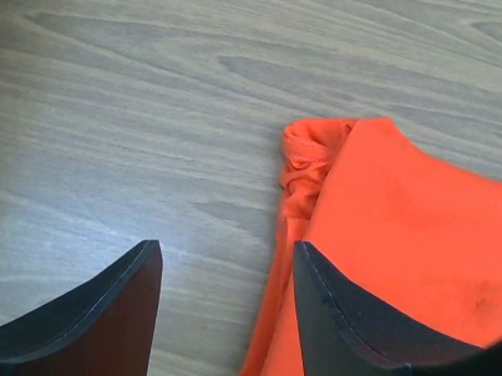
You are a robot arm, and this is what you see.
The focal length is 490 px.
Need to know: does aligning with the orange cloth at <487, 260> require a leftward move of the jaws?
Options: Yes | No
No
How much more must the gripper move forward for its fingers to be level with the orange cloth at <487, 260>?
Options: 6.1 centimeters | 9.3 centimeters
6.1 centimeters
